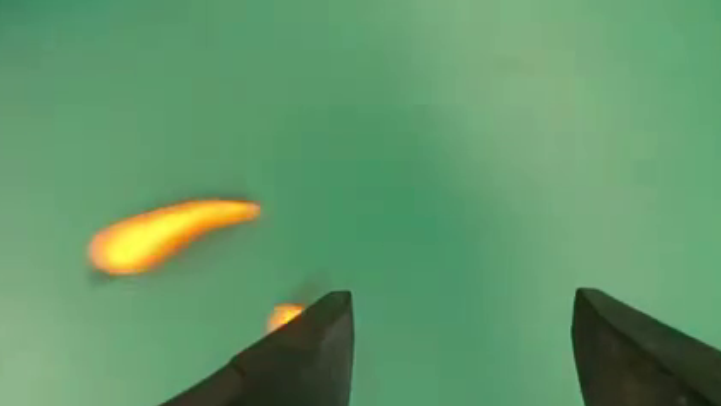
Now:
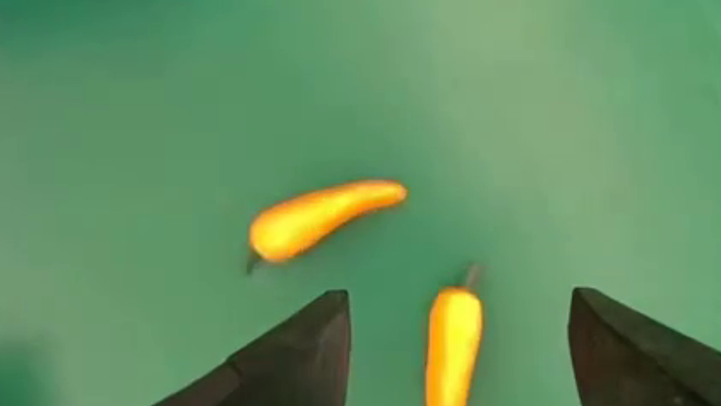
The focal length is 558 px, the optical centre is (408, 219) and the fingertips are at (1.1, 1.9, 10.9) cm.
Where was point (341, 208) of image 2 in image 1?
[186, 226]
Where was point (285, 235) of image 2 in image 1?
[130, 252]
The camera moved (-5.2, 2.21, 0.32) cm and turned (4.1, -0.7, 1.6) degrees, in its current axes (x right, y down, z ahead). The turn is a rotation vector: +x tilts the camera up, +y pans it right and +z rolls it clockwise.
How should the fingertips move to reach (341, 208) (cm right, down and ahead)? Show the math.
Same point in image 1: (186, 226)
Lens distortion: small
Corrected for the turn = (186, 226) rotated by (-4.1, 0.7, -1.6) degrees = (194, 272)
Shift in x = 194 - 341 = -147 px
Pixels from centre = 194 - 408 = -214 px
Depth = (focal length * move right - pixels from centre * move ahead) / shift = (558 * (-5.2) - (-214) * 0.32) / (-147) = (-2901.6 - (-68.48)) / (-147) = -2833.12 / (-147) = 19.3 cm
Right of the camera = (x - centre x) * depth / focal length = (341 - 408) * 19.3 / 558 = -2.3 cm
Down from the camera = (y - centre y) * depth / focal length = (208 - 219) * 19.3 / 558 = -0.4 cm
From the fingertips = (right, down, depth) - fingertips = (-2.3, -0.4, 19.3) - (1.1, 1.9, 10.9) = (-3.4, -2.3, 8.4) cm
Would the fingertips close on that exact spot? no
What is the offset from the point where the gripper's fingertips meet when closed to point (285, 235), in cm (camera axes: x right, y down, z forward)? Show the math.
Same point in image 1: (130, 252)
Lens distortion: small
Corrected for the turn = (130, 252) rotated by (-4.1, 0.7, -1.6) degrees = (138, 300)
Shift in x = 138 - 285 = -147 px
Pixels from centre = 138 - 408 = -270 px
Depth = (focal length * move right - pixels from centre * move ahead) / shift = (558 * (-5.2) - (-270) * 0.32) / (-147) = (-2901.6 - (-86.4)) / (-147) = -2815.2 / (-147) = 19.2 cm
Right of the camera = (x - centre x) * depth / focal length = (285 - 408) * 19.2 / 558 = -4.2 cm
Down from the camera = (y - centre y) * depth / focal length = (235 - 219) * 19.2 / 558 = 0.6 cm
From the fingertips = (right, down, depth) - fingertips = (-4.2, 0.6, 19.2) - (1.1, 1.9, 10.9) = (-5.3, -1.3, 8.3) cm
Would the fingertips close on that exact spot? no
